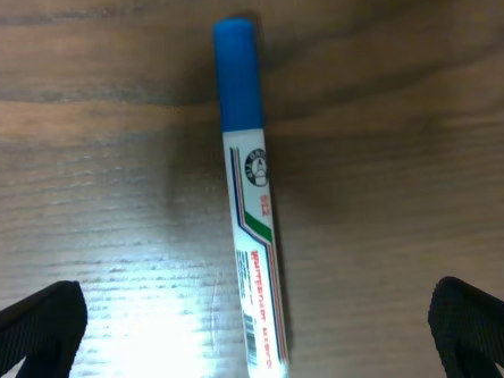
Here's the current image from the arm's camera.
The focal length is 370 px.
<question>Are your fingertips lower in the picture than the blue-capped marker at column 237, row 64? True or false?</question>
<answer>true</answer>
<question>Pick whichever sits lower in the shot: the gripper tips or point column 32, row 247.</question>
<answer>the gripper tips</answer>
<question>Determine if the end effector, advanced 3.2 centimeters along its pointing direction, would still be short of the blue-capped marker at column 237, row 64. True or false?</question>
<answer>true</answer>
